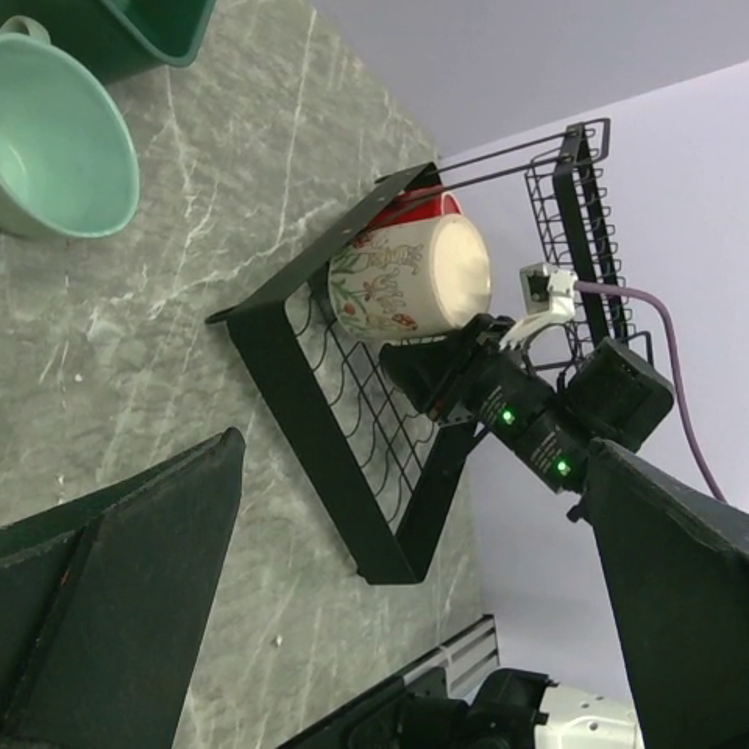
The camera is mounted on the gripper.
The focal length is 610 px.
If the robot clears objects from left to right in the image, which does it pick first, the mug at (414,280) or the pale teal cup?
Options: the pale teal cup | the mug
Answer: the pale teal cup
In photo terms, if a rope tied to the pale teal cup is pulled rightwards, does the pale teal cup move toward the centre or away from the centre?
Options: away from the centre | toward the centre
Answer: toward the centre
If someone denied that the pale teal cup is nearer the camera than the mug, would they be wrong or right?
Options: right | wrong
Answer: wrong
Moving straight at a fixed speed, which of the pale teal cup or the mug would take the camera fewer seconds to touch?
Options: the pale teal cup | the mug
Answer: the pale teal cup
